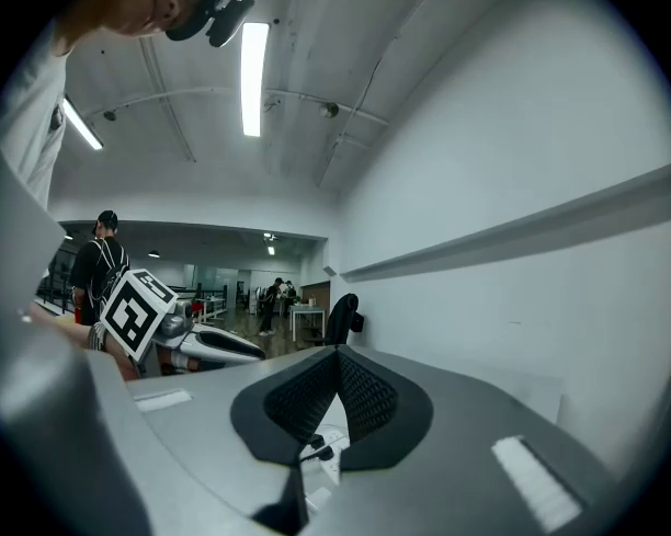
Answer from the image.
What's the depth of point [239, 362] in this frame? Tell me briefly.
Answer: It's 0.15 metres away.
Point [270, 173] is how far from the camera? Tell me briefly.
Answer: Depth: 2.77 metres.
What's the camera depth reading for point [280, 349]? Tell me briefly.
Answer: Point [280, 349] sits about 3.21 metres away.
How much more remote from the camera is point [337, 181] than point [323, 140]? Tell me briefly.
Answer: Just about 0.78 metres.
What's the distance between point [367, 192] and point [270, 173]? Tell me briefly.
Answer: Somewhere around 2.00 metres.
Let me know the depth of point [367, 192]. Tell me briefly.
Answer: Its depth is about 2.01 metres.
